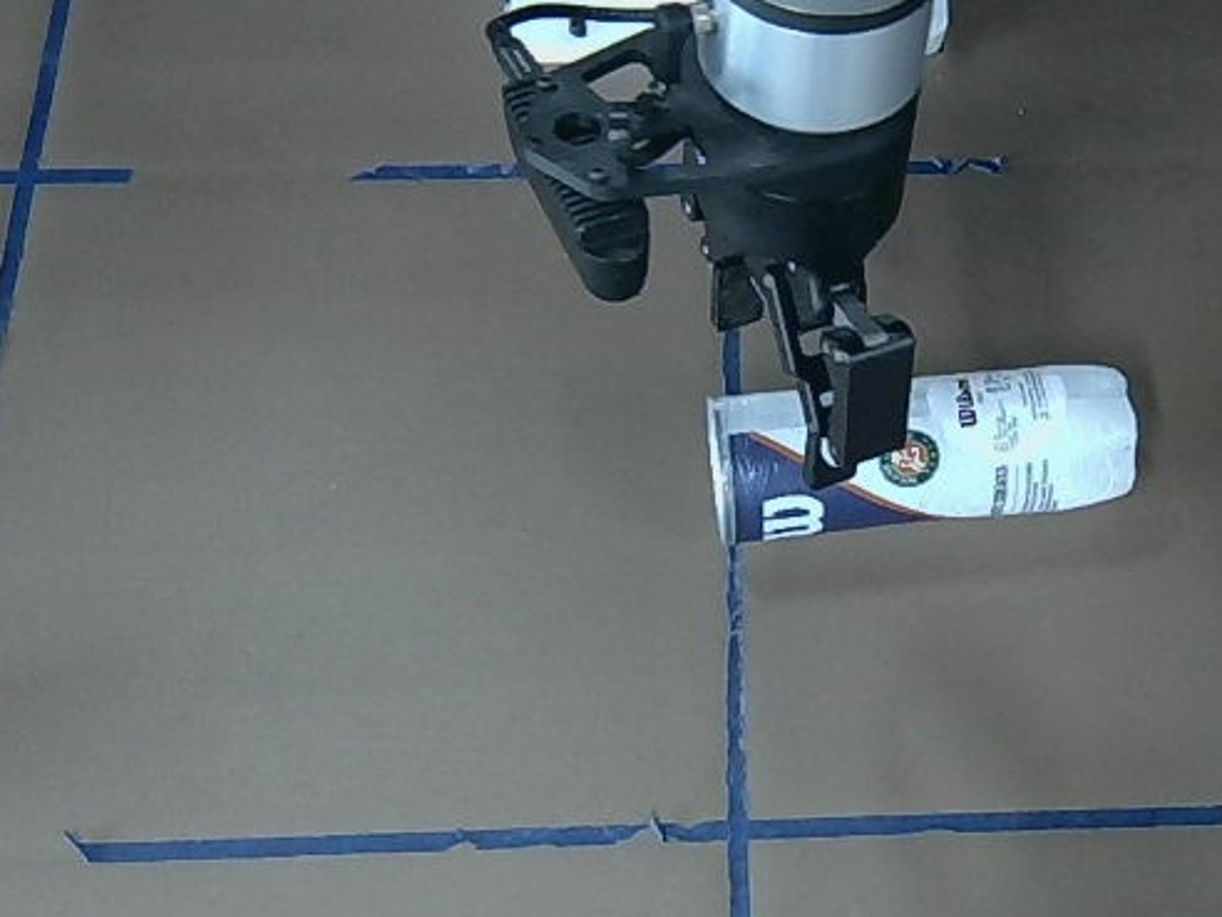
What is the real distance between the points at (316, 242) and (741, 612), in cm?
33.1
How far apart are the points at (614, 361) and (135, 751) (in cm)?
31.8
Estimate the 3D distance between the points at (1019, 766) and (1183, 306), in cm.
29.7
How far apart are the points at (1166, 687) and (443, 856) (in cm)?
36.9
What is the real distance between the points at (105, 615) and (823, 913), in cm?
39.5
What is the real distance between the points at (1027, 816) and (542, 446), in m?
0.32
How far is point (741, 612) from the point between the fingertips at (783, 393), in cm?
18.4
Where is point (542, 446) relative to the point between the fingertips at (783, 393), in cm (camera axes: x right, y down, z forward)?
-13.7, 0.2, 19.3
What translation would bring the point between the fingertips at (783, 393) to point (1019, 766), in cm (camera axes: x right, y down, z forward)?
11.2, 16.8, 12.9
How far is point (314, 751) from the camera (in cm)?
84.4
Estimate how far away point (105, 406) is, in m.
0.92
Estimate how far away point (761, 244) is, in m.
0.60
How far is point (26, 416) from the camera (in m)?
0.91
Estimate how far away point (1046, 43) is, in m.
1.05
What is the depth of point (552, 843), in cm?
82.4
